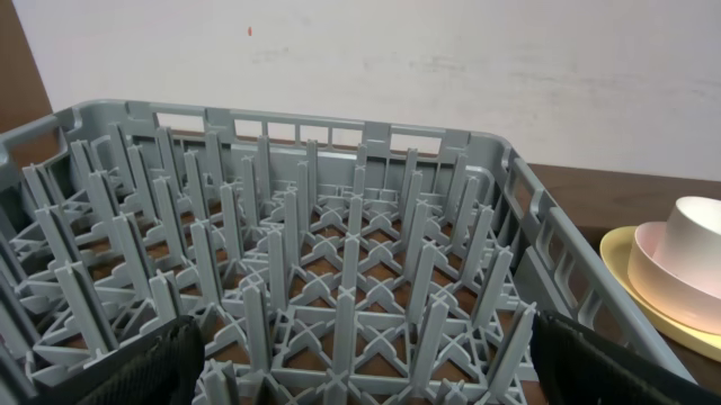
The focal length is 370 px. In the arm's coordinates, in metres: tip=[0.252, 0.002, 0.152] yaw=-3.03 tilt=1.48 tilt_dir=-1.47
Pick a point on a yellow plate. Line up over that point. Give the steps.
Yellow plate: at (700, 341)
Spot straight below the gripper: below the image
Offset right in the image ≈ 0.290 m
Offset up in the image ≈ 0.130 m
Image right, in the arm's axes = (cos(yaw), sin(yaw)) = (cos(-3.03), sin(-3.03)) = (-0.994, -0.111)
Image up, in the arm's axes = (-sin(yaw), cos(yaw)) = (0.111, -0.994)
Move = offset right × image right + offset up × image up = 0.290 × (-0.994, -0.111) + 0.130 × (0.111, -0.994) = (-0.274, -0.161) m
Target = tip + move = (0.252, 0.002) + (-0.274, -0.161) = (-0.022, -0.159) m
Length of the move = √((-0.274)² + (-0.161)²) = 0.318 m
Lined up before the move (within 0.02 m)? 0.318 ≥ 0.02, so no
